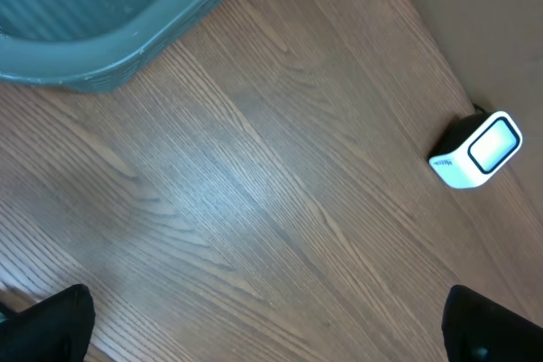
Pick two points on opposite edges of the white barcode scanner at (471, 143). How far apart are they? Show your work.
Physical size ≈ 10.8 cm
Opposite edges: (453, 124), (497, 170)
Size in pixels = √((497 - 453)² + (170 - 124)²) = 64 px
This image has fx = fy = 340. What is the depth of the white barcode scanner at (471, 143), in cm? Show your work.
Distance from the camera = focal length · physical size / size in pixels = 340 · 10.8 / 64 = 57.4 cm
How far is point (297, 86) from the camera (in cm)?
50.2
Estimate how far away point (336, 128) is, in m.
0.529
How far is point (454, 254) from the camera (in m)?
0.638
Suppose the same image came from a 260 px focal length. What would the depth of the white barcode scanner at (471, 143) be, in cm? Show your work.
Distance from the camera = focal length · physical size / size in pixels = 260 · 10.8 / 64 = 43.9 cm
